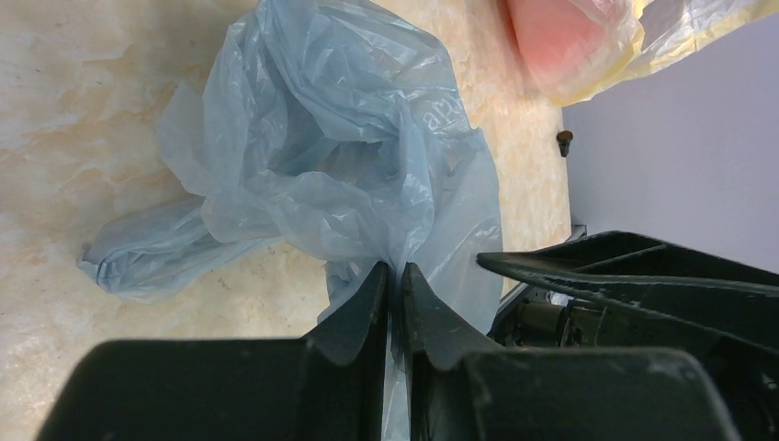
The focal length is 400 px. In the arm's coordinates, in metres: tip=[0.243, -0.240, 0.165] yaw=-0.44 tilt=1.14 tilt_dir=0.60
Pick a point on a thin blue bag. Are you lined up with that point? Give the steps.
Thin blue bag: at (340, 156)
Where the gripper would land if it went straight down: (342, 267)
Error right in the picture ≈ 0.009 m
Error up in the picture ≈ 0.051 m
Picture right, in the arm's axes = (cos(yaw), sin(yaw)) = (cos(-0.44), sin(-0.44)) = (0.905, -0.426)
Picture up, in the arm's axes = (-sin(yaw), cos(yaw)) = (0.426, 0.905)
Move = error right × picture right + error up × picture up = 0.009 × (0.905, -0.426) + 0.051 × (0.426, 0.905) = (0.030, 0.042) m
Target = tip + move = (0.243, -0.240) + (0.030, 0.042) = (0.273, -0.198) m
Length of the move = √(0.030² + 0.042²) = 0.052 m
Lined up (within 0.02 m)? 0.052 ≥ 0.02, so no
